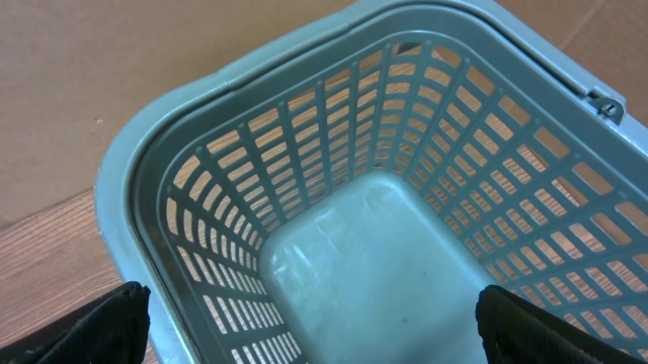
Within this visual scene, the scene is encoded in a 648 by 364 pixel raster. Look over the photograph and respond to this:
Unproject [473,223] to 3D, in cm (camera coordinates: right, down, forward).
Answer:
(17.7, 5.0, 38.1)

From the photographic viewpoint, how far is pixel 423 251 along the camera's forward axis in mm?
428

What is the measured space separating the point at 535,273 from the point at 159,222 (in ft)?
1.164

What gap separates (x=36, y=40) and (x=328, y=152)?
29.0cm

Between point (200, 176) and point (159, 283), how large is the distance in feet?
0.381

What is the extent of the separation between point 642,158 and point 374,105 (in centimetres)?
20.2

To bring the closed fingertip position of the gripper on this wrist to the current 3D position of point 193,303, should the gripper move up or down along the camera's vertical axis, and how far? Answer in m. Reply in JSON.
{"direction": "down", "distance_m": 0.040}

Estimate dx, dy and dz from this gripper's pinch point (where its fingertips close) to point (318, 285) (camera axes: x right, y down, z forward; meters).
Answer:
(-0.003, 0.097, 0.318)

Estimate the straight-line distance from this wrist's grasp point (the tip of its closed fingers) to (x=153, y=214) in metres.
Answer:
0.154

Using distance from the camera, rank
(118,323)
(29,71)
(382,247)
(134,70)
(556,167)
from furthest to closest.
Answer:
(382,247), (134,70), (29,71), (556,167), (118,323)

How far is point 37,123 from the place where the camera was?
0.367 m

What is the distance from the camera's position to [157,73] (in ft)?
1.258

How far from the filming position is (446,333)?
0.389 metres

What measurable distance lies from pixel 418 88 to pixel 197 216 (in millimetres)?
229

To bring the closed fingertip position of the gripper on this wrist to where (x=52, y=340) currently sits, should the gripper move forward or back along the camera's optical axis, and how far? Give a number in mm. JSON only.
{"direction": "back", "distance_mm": 32}

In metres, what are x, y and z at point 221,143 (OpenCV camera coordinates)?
(-0.076, -0.029, 0.251)

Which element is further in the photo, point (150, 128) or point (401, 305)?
point (401, 305)

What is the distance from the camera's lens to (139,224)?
0.186 m

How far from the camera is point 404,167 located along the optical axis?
43.8cm

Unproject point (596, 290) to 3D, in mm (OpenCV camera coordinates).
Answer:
(236, 94, 278)

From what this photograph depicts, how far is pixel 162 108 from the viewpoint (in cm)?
20.1

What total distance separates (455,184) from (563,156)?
0.139m

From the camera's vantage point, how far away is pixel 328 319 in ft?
1.303

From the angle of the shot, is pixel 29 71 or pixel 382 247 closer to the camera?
pixel 29 71

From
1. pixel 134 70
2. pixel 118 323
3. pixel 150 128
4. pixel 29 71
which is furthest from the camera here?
pixel 134 70

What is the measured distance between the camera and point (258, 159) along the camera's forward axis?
0.282 metres

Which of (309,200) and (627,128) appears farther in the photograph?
(309,200)
